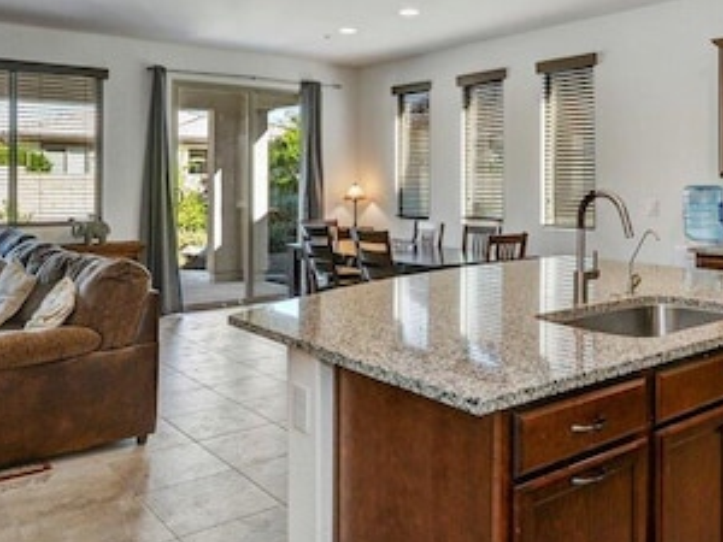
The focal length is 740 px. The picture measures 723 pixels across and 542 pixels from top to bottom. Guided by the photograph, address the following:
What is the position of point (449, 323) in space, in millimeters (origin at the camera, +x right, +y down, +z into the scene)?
(270, 151, 2240)

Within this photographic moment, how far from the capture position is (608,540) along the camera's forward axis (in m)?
1.87

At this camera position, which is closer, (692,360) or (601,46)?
(692,360)

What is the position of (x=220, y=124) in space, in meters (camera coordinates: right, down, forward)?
(-1.51, -1.61, 7.95)

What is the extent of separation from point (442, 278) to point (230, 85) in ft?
17.6

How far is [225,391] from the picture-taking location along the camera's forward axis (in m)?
4.93

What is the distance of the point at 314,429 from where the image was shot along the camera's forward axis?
7.01 feet

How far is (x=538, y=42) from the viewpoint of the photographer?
6366mm

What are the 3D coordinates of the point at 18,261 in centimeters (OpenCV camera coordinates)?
(-224, -9, 504)

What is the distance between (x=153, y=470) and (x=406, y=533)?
2127 millimetres

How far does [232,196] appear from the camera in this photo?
26.5ft

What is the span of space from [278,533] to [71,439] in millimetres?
1366

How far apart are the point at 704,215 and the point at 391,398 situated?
396 cm

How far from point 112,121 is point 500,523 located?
21.2ft

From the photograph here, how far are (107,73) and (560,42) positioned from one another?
4.25m

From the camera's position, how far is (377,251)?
5.42m

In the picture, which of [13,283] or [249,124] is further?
[249,124]

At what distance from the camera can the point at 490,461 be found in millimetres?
1625

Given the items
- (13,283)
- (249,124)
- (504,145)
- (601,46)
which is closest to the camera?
(13,283)

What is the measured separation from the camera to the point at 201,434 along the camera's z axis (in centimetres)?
416

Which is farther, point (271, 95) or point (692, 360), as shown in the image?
point (271, 95)

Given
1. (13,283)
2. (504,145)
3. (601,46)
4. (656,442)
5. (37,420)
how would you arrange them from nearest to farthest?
(656,442), (37,420), (13,283), (601,46), (504,145)

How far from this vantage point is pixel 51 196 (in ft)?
22.9
